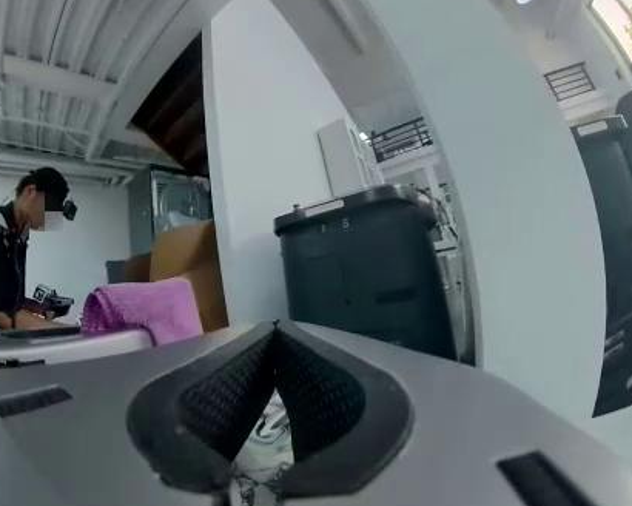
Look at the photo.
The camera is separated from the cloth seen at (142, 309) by 4.3 inches.
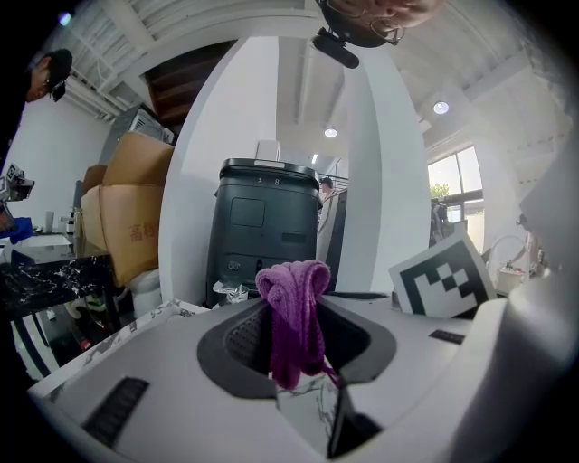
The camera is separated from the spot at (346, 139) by 182.4 inches.
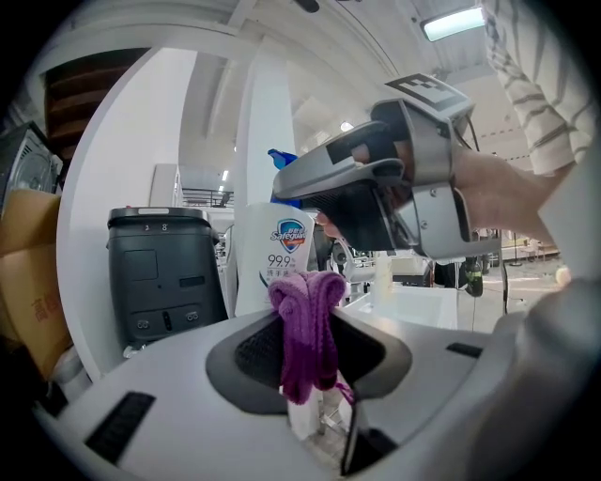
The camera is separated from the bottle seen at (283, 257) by 5.5 inches.
